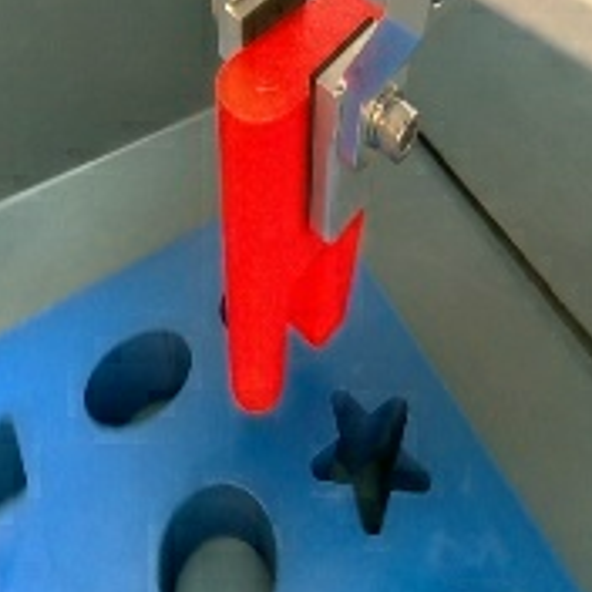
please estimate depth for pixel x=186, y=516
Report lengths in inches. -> 8.1 inches.
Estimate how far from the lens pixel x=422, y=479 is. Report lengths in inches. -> 8.4 inches.
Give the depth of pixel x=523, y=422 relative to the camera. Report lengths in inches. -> 11.0 inches.
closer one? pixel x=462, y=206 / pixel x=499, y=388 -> Pixel x=499, y=388.
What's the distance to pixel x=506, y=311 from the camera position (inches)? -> 12.2 inches.
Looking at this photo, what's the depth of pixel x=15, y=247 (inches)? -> 12.0 inches.
